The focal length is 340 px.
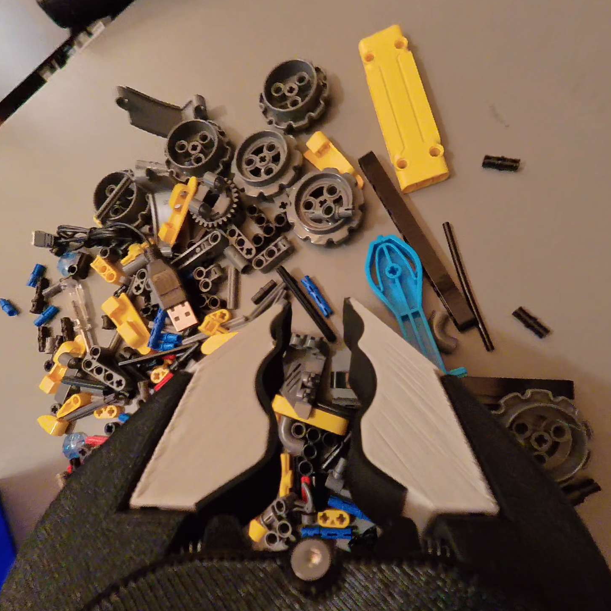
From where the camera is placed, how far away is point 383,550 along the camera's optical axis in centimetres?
5.2

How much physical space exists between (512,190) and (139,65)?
24.9 centimetres

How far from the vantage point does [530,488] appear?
6.1 cm

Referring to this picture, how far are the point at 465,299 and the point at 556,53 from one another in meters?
0.128

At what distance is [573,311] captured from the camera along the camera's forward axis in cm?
14.8

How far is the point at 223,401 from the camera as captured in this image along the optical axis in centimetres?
8.5

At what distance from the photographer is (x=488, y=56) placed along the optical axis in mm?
186

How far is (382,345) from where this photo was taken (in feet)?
0.347

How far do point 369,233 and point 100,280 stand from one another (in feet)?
0.554

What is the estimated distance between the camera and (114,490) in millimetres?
63

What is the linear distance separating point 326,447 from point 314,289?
0.079 metres

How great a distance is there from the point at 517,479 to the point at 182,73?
0.281m

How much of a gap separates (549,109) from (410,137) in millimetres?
66

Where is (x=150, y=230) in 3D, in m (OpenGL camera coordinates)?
(-0.093, 0.043, -0.215)

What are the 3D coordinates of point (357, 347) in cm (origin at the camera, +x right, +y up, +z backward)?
(1.6, -1.4, -10.4)

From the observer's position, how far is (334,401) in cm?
16.2

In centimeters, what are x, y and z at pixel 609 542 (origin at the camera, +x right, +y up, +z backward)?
(12.3, -9.6, -12.3)

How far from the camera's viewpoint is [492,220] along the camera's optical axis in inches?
6.55

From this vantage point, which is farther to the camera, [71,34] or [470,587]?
[71,34]
